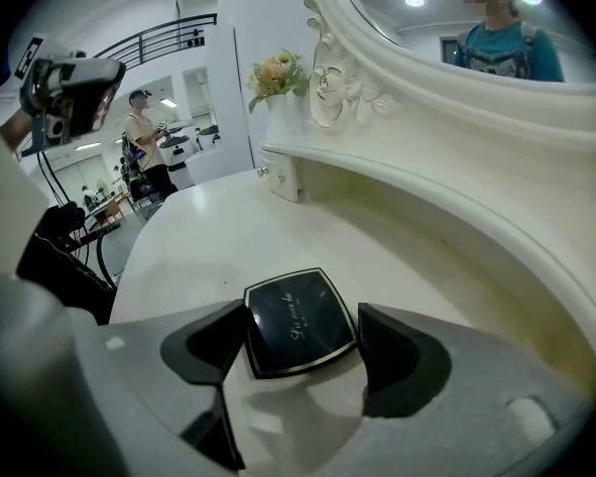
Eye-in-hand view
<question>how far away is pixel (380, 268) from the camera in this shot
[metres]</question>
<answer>That's 0.135 metres.</answer>
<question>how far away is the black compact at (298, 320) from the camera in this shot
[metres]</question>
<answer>That's 0.100 metres.</answer>
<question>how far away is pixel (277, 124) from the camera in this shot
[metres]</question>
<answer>That's 0.340 metres.</answer>
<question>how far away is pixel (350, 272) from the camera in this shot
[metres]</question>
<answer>That's 0.136 metres.</answer>
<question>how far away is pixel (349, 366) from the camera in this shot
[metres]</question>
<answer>That's 0.079 metres.</answer>
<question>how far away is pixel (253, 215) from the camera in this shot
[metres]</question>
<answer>That's 0.229 metres.</answer>
